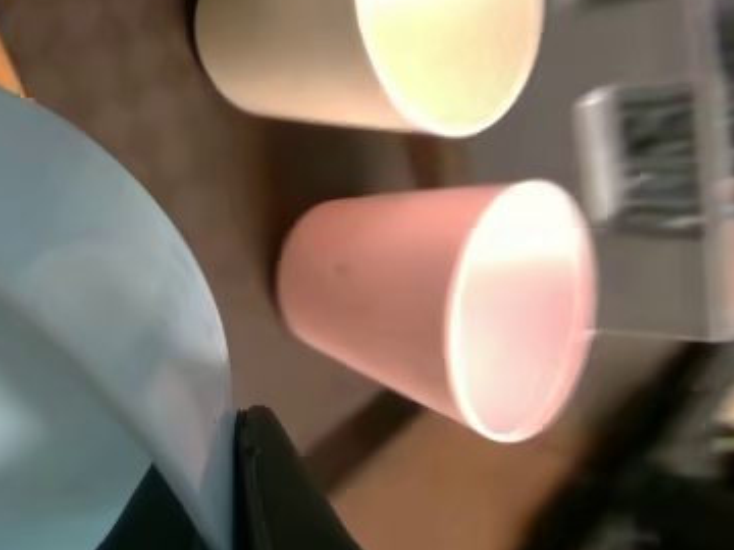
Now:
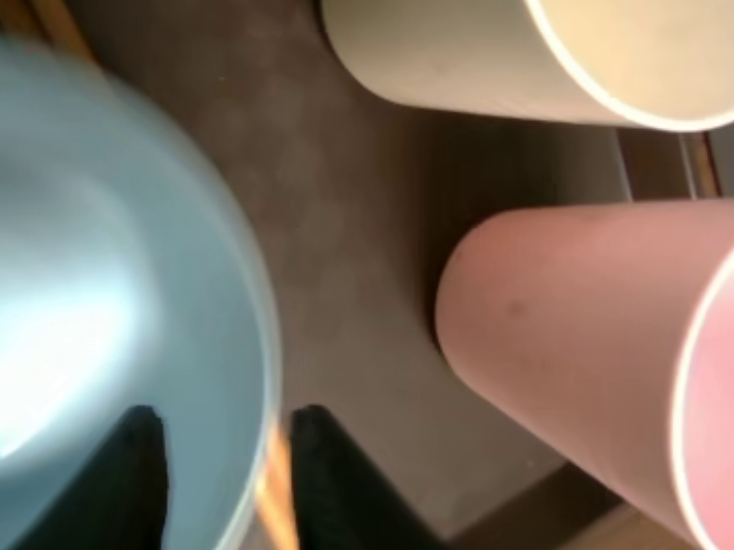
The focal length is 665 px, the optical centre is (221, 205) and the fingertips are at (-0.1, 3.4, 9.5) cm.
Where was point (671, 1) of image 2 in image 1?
[445, 47]
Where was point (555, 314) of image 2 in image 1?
[369, 270]
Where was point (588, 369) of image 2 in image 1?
[394, 307]
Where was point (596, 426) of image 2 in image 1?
[400, 347]
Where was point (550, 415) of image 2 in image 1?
[369, 345]
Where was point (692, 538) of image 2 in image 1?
[462, 418]
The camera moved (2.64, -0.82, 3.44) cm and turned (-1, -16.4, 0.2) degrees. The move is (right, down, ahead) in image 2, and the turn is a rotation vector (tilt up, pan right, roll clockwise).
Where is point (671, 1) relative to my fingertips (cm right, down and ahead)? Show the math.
Same point in image 1: (445, 47)
Lens distortion: small, but the shift is too small to rely on once the turn is undone
Depth by eye ≈ 13.4 cm
Right of the camera ≈ 9.2 cm
Down from the camera ≈ -4.2 cm
Offset = (right, down, depth) − fingertips = (9.2, -4.2, 13.4) − (-0.1, 3.4, 9.5) = (9.3, -7.6, 3.9) cm
Between the fingers? no
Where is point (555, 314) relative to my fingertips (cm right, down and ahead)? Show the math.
Same point in image 1: (369, 270)
Lens distortion: small
With the camera's turn undone = (369, 270) rotated by (1, 16.4, -0.2) degrees = (589, 264)
Disparity in y = 264 − 314 = -50 px
Pixels from centre = 264 − 205 = 59 px
Depth = (focal length × move down − pixels from centre × move ahead) / disparity = (665 × (-0.82) − 59 × 3.44) / (-50) = (-545.3 − 202.96) / (-50) = -748.26 / (-50) = 15.0 cm
Right of the camera = (x − centre x) × depth / focal length = (555 − 221) × 15.0 / 665 = 7.5 cm
Down from the camera = (y − centre y) × depth / focal length = (314 − 205) × 15.0 / 665 = 2.5 cm
Offset = (right, down, depth) − fingertips = (7.5, 2.5, 15.0) − (-0.1, 3.4, 9.5) = (7.6, -0.9, 5.5) cm
Between the fingers? no
